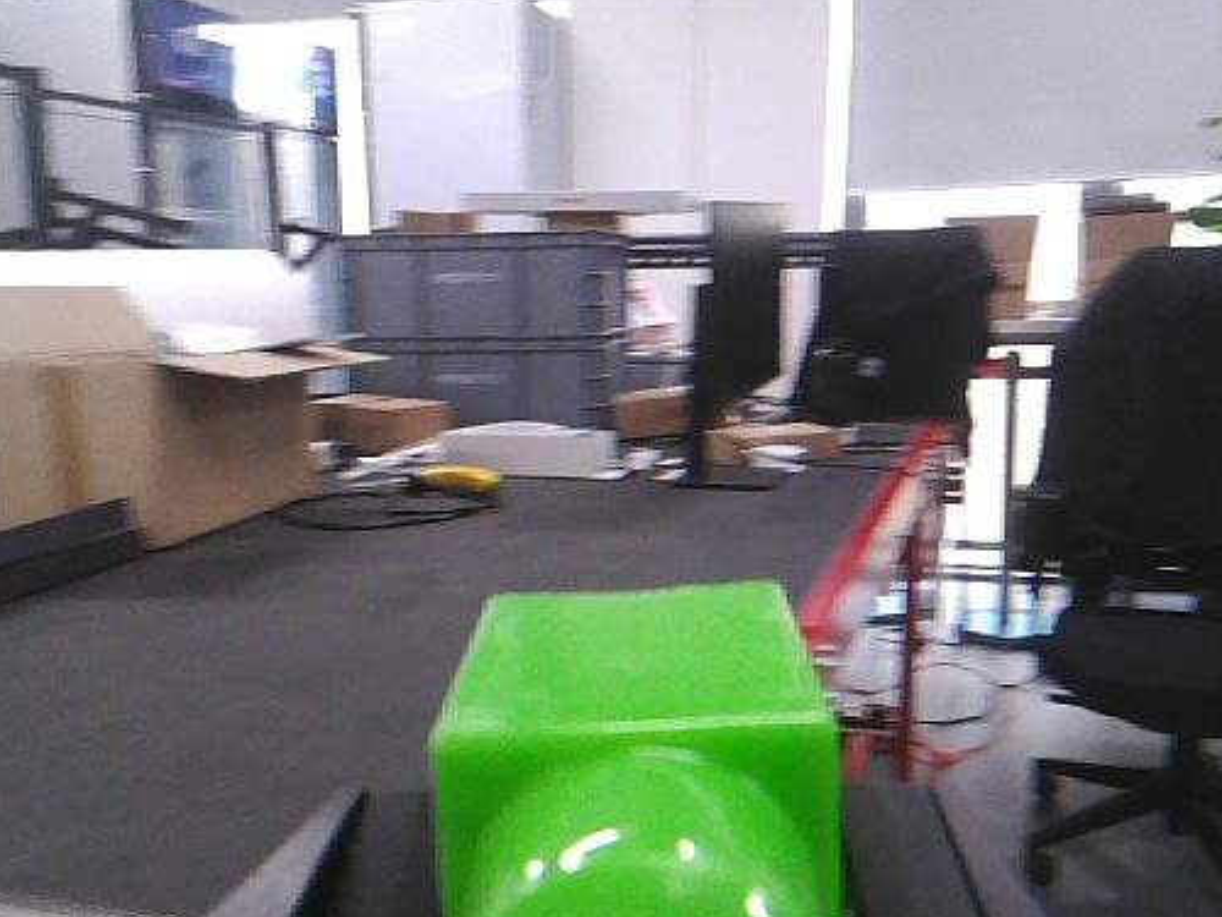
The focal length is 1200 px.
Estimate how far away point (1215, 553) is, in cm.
234.0
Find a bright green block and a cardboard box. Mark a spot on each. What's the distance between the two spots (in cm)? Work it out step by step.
Bright green block: pixel (636, 744), depth ≈ 9.6 cm
Cardboard box: pixel (86, 416), depth ≈ 150.7 cm
Gap in the image plane ≈ 68.7 cm
Depth gap = 150.7 - 9.6 = 141.1 cm
Distance = sqrt(gap in the image plane^2 + depth gap^2) = sqrt(68.7^2 + 141.1^2) = 156.9 cm
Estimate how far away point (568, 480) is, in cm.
215.0
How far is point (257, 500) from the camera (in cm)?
185.4
